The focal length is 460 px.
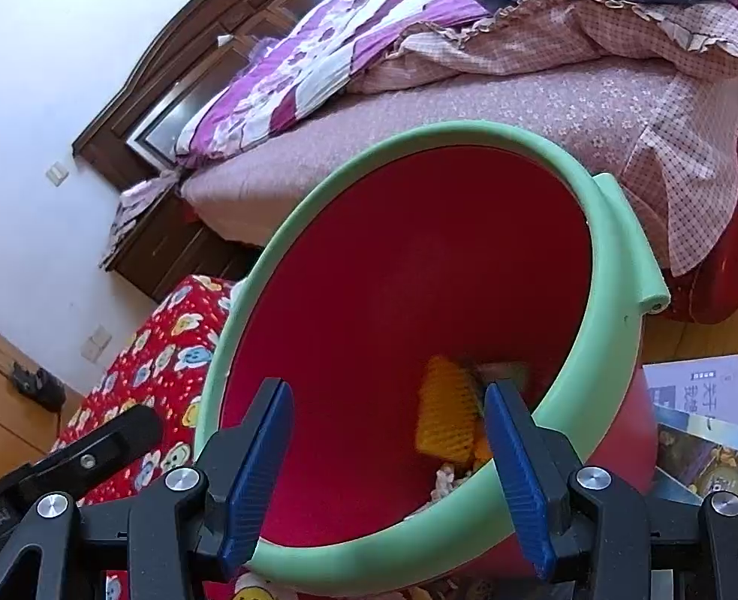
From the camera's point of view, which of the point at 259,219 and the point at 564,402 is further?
the point at 259,219

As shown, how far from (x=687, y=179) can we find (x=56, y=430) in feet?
6.33

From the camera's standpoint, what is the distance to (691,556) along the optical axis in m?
0.06

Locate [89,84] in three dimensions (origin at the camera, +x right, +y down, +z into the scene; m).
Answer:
(-1.337, -0.982, 1.728)

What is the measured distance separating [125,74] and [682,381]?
7.759 feet

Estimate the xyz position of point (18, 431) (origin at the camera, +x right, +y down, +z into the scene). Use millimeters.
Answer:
(-1180, 461, 1188)

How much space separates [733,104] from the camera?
344 millimetres

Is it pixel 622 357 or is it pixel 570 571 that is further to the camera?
pixel 622 357

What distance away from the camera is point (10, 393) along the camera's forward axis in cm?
134.1

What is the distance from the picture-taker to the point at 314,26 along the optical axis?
1827mm

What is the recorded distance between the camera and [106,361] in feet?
6.58

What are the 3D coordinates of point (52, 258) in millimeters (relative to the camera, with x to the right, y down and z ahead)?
(-1476, -164, 1790)

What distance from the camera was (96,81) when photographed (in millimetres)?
1745

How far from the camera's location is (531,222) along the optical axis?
24.2cm

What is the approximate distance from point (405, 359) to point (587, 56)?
368 mm

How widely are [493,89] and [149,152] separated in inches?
71.04

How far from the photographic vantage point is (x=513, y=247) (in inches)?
10.57

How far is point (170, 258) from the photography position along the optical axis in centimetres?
180.0

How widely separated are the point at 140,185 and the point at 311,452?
1.90 metres

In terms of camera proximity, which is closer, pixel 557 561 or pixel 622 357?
pixel 557 561

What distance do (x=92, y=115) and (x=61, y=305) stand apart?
2.944 ft

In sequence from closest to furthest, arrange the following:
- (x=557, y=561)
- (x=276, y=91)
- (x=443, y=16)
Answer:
(x=557, y=561)
(x=443, y=16)
(x=276, y=91)

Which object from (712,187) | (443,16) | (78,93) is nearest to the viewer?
(712,187)
